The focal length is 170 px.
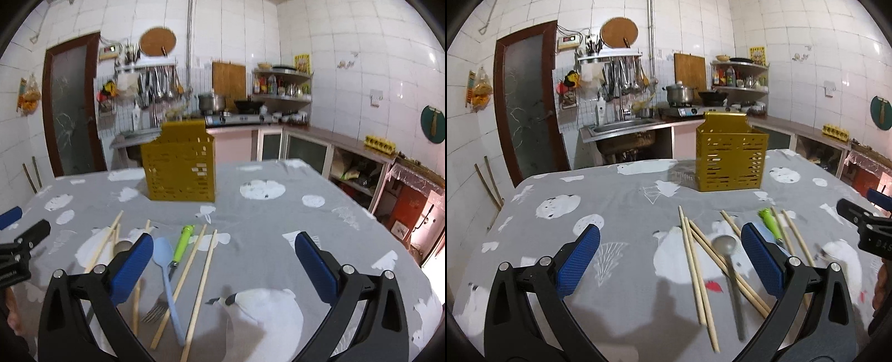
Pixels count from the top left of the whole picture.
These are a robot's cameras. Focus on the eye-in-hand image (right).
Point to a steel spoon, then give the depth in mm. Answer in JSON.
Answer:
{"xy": [726, 250], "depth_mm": 218}

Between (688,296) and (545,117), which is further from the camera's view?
(545,117)

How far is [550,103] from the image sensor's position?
1.120 m

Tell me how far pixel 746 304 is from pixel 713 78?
7.272 feet

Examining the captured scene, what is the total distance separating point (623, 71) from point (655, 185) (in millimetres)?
1333

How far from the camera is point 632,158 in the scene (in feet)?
4.589

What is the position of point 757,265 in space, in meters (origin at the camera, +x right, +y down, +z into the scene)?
(0.050, 0.049, 0.078)

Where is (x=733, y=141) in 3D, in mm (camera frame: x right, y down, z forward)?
(127, -71, 323)

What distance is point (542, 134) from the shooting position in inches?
47.06

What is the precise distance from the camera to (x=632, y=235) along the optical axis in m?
0.262

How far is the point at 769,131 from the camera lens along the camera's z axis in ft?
4.543

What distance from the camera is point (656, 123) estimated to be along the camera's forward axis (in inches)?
45.29

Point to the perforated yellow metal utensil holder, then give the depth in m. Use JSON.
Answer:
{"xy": [731, 155], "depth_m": 0.336}

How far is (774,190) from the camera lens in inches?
13.74

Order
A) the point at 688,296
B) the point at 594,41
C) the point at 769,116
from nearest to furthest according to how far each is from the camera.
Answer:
the point at 688,296 → the point at 594,41 → the point at 769,116

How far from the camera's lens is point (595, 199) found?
353 millimetres

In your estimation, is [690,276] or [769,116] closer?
[690,276]

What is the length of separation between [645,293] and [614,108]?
1.545m

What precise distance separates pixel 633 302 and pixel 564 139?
154.2cm
